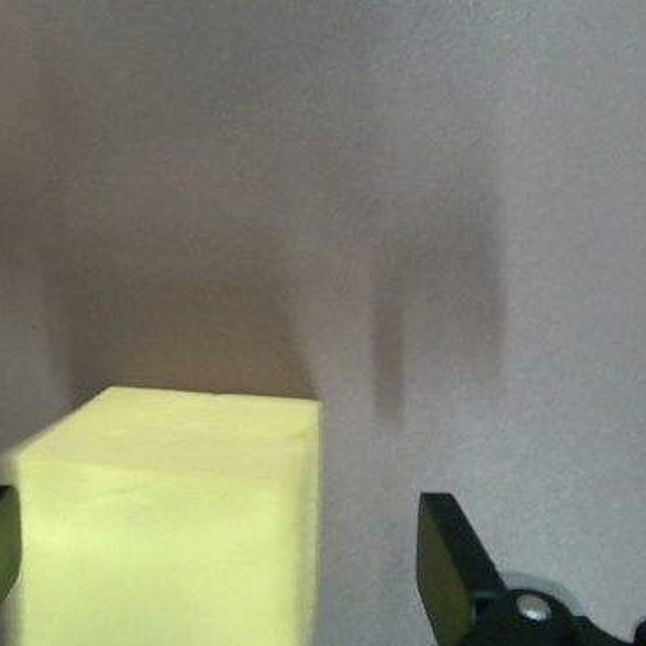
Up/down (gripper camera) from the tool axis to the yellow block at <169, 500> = up
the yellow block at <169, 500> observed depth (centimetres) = 13.6
